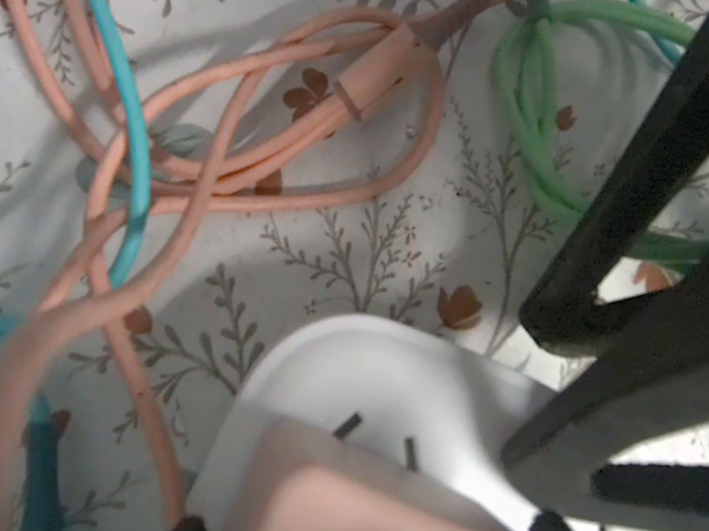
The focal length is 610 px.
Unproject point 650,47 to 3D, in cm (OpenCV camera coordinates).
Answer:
(8.7, -6.0, 17.4)

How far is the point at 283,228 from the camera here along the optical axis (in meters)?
0.151

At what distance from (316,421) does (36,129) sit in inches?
3.64

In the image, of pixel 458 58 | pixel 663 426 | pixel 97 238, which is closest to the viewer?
pixel 663 426

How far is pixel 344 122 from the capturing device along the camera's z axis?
0.145m

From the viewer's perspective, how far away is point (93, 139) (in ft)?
0.471

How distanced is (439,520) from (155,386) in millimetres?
88

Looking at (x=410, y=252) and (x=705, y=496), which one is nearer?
(x=705, y=496)

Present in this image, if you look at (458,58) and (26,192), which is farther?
(458,58)

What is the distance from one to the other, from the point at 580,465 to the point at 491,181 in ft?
0.249

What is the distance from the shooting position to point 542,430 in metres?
0.108

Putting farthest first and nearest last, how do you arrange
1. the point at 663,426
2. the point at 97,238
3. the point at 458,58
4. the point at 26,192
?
the point at 458,58, the point at 26,192, the point at 97,238, the point at 663,426

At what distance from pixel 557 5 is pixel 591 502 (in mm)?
121

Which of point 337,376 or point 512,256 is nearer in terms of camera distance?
point 337,376

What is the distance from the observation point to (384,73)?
0.135 meters

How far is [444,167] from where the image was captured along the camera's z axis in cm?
16.0

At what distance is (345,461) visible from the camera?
0.084 metres

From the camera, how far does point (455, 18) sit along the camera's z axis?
137 millimetres

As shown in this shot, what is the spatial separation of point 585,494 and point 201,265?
93 millimetres

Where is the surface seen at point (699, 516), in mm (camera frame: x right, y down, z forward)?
(56, 37, 103)

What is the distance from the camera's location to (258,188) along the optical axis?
0.151 metres

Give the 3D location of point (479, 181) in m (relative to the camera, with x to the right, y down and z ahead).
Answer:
(0.033, -0.021, 0.161)

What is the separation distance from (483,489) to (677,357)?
0.175 ft
